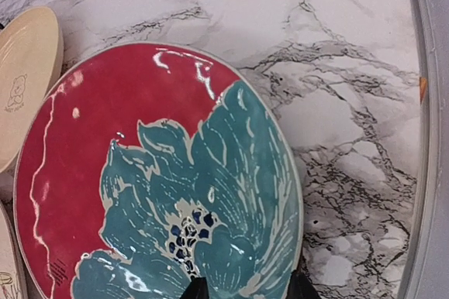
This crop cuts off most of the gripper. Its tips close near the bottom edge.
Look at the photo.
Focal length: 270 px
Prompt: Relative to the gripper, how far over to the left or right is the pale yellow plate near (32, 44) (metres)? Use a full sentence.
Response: Lining my fingers up with the pale yellow plate near (32, 44) takes a sideways move of 0.247 m left.

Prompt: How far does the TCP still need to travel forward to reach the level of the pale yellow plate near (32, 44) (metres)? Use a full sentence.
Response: Looking down the gripper's axis, the fingertips are behind the pale yellow plate near (32, 44) by 0.199 m.

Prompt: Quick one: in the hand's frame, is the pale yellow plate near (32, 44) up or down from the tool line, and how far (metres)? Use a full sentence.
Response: The tool-frame vertical offset from the gripper line to the pale yellow plate near (32, 44) comes out to 0.100 m up.

